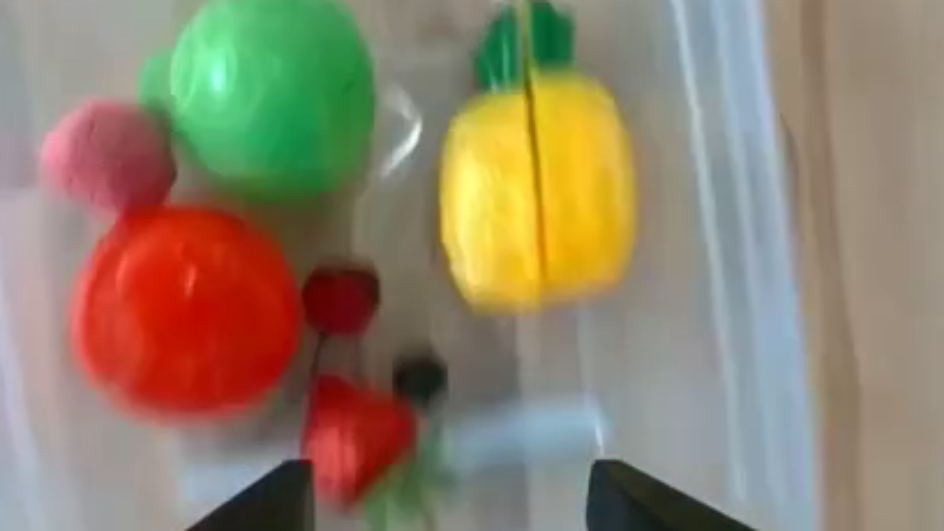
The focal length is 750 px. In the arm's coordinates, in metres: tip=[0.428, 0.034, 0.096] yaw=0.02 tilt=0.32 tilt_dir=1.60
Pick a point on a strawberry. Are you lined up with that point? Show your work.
Strawberry: pixel (351, 437)
Spot straight below the gripper: (435, 422)
Gap right in the image ~ -0.023 m
Gap up in the image ~ -0.002 m
Image right, in the arm's axes = (cos(yaw), sin(yaw)) = (cos(0.02), sin(0.02)) = (1.000, 0.020)
Image up, in the arm's axes = (-sin(yaw), cos(yaw)) = (-0.020, 1.000)
Move = gap right * image right + gap up * image up = -0.023 * (1.000, 0.020) + (-0.002) * (-0.020, 1.000) = (-0.023, -0.002) m
New position = tip + move = (0.428, 0.034) + (-0.023, -0.002) = (0.405, 0.032) m
Distance to move = sqrt((-0.023)**2 + (-0.002)**2) = 0.023 m
Lined up (within 0.02 m)? 0.023 >= 0.02, so no
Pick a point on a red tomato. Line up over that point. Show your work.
Red tomato: pixel (188, 303)
Spot straight below the gripper: (435, 422)
Gap right in the image ~ -0.058 m
Gap up in the image ~ 0.033 m
Image right, in the arm's axes = (cos(yaw), sin(yaw)) = (cos(0.02), sin(0.02)) = (1.000, 0.020)
Image up, in the arm's axes = (-sin(yaw), cos(yaw)) = (-0.020, 1.000)
Move = gap right * image right + gap up * image up = -0.058 * (1.000, 0.020) + 0.033 * (-0.020, 1.000) = (-0.059, 0.032) m
New position = tip + move = (0.428, 0.034) + (-0.059, 0.032) = (0.369, 0.066) m
Distance to move = sqrt((-0.059)**2 + 0.032**2) = 0.067 m
Lined up to begin with (within 0.02 m)? 0.067 >= 0.02, so no
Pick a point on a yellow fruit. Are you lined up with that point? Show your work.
Yellow fruit: pixel (536, 178)
Spot straight below the gripper: (435, 422)
Gap right in the image ~ 0.021 m
Gap up in the image ~ 0.061 m
Image right, in the arm's axes = (cos(yaw), sin(yaw)) = (cos(0.02), sin(0.02)) = (1.000, 0.020)
Image up, in the arm's axes = (-sin(yaw), cos(yaw)) = (-0.020, 1.000)
Move = gap right * image right + gap up * image up = 0.021 * (1.000, 0.020) + 0.061 * (-0.020, 1.000) = (0.020, 0.061) m
New position = tip + move = (0.428, 0.034) + (0.020, 0.061) = (0.448, 0.095) m
Distance to move = sqrt(0.020**2 + 0.061**2) = 0.064 m
Lined up (within 0.02 m)? 0.064 >= 0.02, so no
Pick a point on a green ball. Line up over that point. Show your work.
Green ball: pixel (266, 86)
Spot straight below the gripper: (435, 422)
Gap right in the image ~ -0.039 m
Gap up in the image ~ 0.081 m
Image right, in the arm's axes = (cos(yaw), sin(yaw)) = (cos(0.02), sin(0.02)) = (1.000, 0.020)
Image up, in the arm's axes = (-sin(yaw), cos(yaw)) = (-0.020, 1.000)
Move = gap right * image right + gap up * image up = -0.039 * (1.000, 0.020) + 0.081 * (-0.020, 1.000) = (-0.041, 0.080) m
New position = tip + move = (0.428, 0.034) + (-0.041, 0.080) = (0.387, 0.114) m
Distance to move = sqrt((-0.041)**2 + 0.080**2) = 0.090 m
Lined up to begin with (within 0.02 m)? 0.090 >= 0.02, so no
